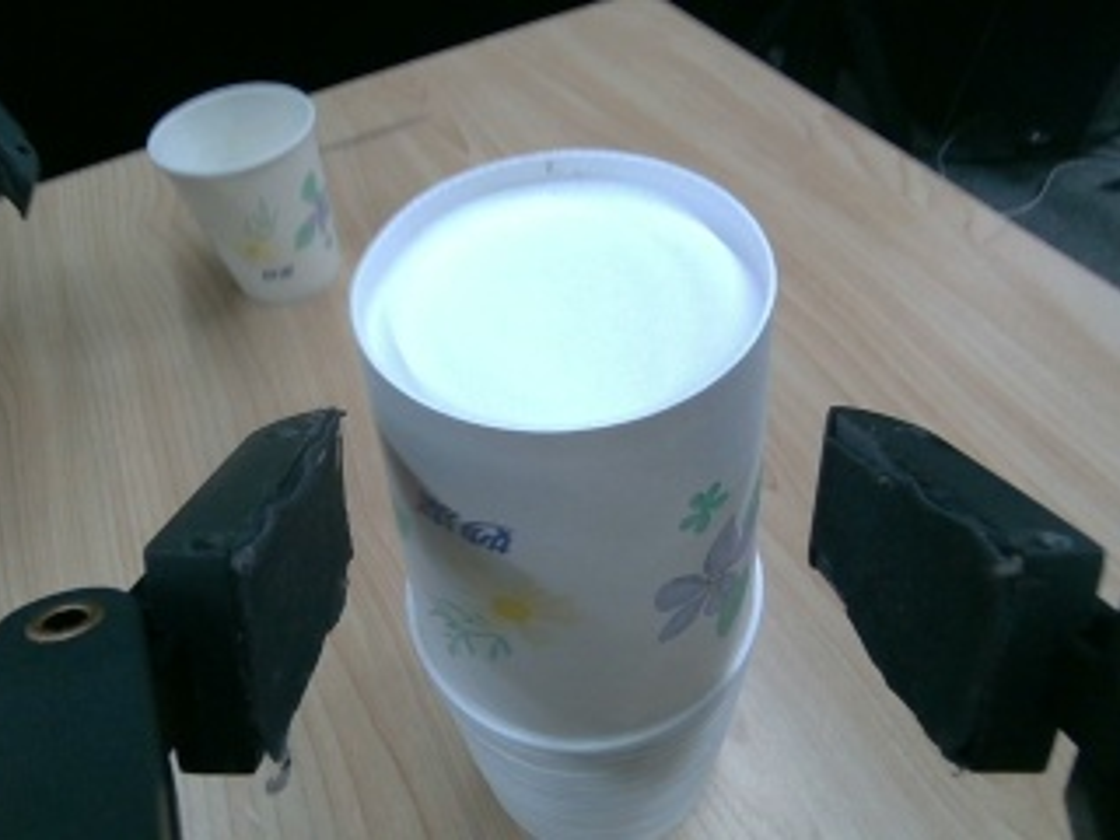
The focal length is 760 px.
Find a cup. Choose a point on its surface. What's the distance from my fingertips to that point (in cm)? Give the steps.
Where the fingertips would meet: pixel (579, 477), depth ~ 11.2 cm
Cup: pixel (229, 145), depth ~ 36.1 cm
Forward = object depth - fingertip depth = 36.1 - 11.2 = 24.9 cm
Right of the fingertips ~ -14.7 cm
Down from the fingertips ~ -14.0 cm
Distance = sqrt(forward**2 + right**2 + down**2) = sqrt(24.9**2 + (-14.7)**2 + (-14.0)**2) = 32.1 cm
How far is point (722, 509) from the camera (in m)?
0.095
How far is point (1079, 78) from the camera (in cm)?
120.1
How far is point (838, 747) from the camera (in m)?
0.222
